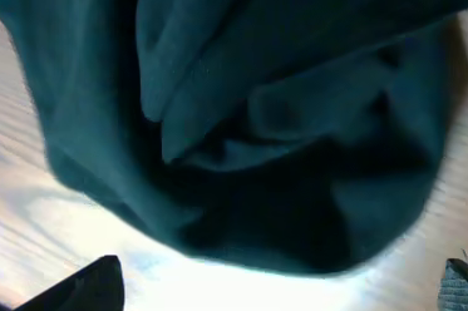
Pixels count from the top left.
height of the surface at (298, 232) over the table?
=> 4.9 cm.
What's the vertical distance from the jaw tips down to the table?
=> 8.4 cm.
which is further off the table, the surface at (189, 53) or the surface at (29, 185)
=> The surface at (189, 53).
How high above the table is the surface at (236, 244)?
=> 6.0 cm.
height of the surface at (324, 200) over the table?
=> 3.7 cm.
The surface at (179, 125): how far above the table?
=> 6.3 cm.
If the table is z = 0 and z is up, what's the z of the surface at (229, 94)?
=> 5.9 cm.
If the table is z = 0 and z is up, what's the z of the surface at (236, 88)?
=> 5.8 cm.
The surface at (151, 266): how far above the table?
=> 0.0 cm.
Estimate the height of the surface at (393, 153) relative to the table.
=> 2.1 cm.
